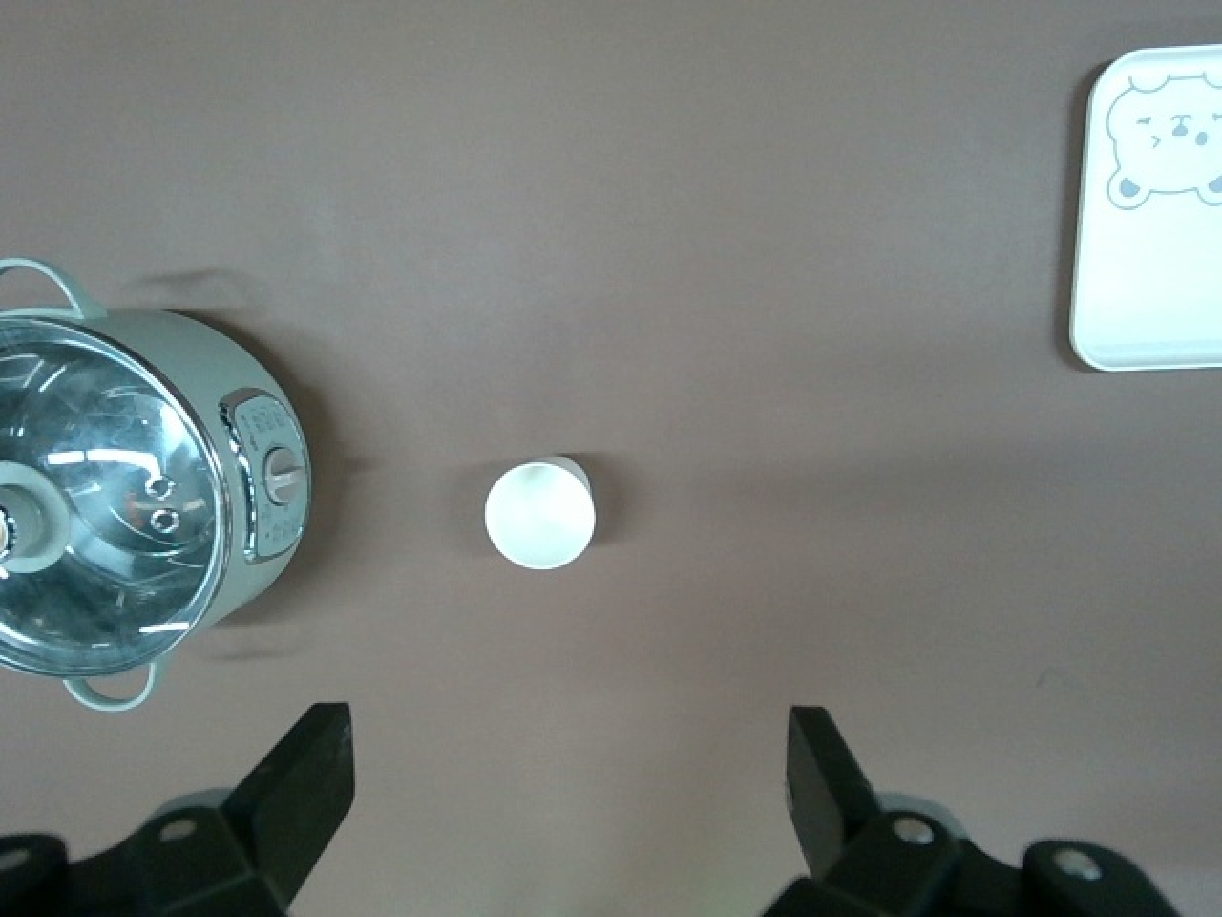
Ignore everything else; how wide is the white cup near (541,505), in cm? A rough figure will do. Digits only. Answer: 8
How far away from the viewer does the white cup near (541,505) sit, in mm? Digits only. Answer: 513
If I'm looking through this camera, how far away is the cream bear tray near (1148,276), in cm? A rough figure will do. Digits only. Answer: 54
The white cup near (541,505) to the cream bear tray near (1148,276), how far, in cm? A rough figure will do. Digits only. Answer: 48
